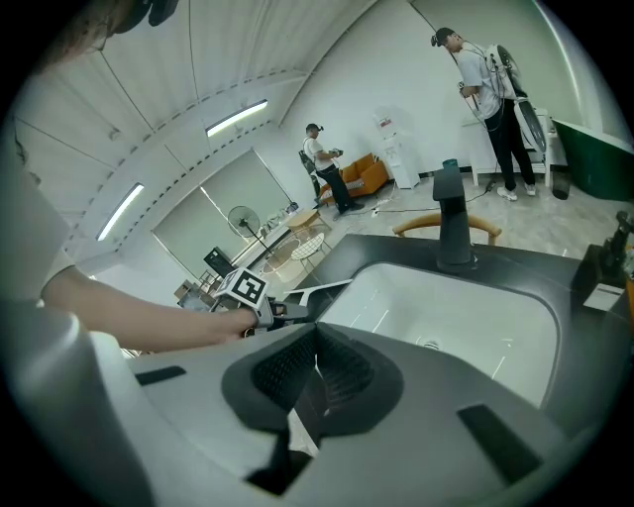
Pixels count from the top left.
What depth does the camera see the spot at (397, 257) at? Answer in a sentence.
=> The spot at (397, 257) sits about 0.4m away.
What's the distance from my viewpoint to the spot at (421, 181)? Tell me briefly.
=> Maybe 2.0m.
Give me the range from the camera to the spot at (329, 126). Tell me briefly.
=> About 2.6m.
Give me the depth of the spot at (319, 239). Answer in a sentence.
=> It's roughly 1.5m from the lens.
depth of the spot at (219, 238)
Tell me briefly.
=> Close to 3.5m.
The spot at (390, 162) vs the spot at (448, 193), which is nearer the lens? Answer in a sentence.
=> The spot at (448, 193) is nearer.
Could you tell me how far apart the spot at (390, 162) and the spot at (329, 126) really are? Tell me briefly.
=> 1.6m
